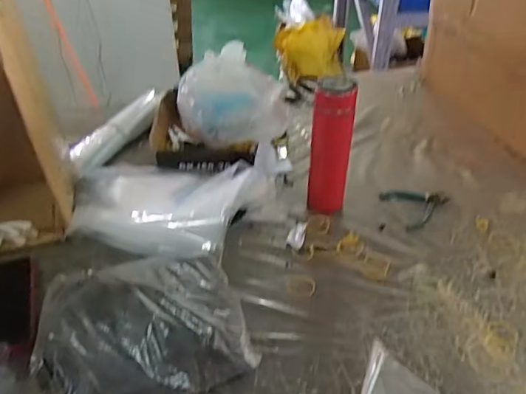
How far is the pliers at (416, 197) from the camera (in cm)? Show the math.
Edges: (379, 198), (449, 198)
Actual size across the view ≈ 12.3 cm
Size in the image = 449 - 379 = 70 px
Focal length ≈ 490 px
Distance from the camera = focal length * actual size / size in the image = 490 * 12.3 / 70 = 86.1 cm
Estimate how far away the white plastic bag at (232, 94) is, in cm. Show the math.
Edges: (177, 107), (289, 107)
Actual size across the view ≈ 21.5 cm
Size in the image = 289 - 177 = 112 px
Distance from the camera = focal length * actual size / size in the image = 490 * 21.5 / 112 = 94.1 cm
